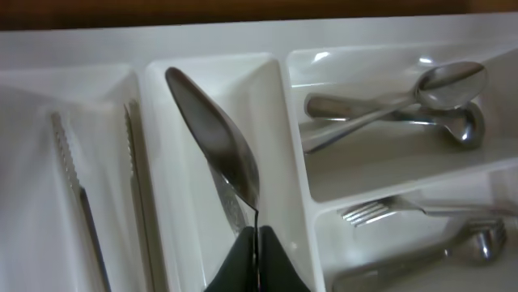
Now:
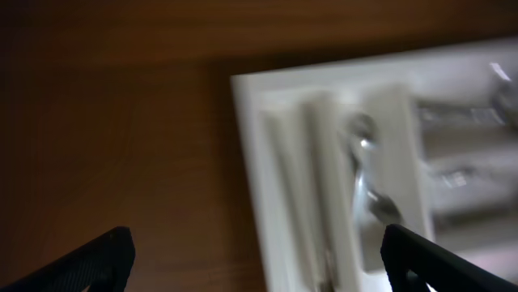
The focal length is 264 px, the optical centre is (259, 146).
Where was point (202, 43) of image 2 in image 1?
out of view
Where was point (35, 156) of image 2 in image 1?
out of view
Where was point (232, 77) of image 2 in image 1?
out of view
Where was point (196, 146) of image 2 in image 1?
out of view
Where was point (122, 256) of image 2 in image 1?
on the gripper
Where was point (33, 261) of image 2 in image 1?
out of view
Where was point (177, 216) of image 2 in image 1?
out of view
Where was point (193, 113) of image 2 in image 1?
out of view
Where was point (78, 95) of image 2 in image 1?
out of view
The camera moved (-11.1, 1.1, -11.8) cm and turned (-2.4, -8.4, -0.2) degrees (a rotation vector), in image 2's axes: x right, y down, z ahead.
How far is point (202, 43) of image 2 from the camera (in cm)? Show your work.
In image 1: out of view, so can't triangulate
Depth by eye ≈ 30.7 cm
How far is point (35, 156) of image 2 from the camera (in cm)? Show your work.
In image 1: out of view, so can't triangulate
Depth by eye ≈ 28.6 cm
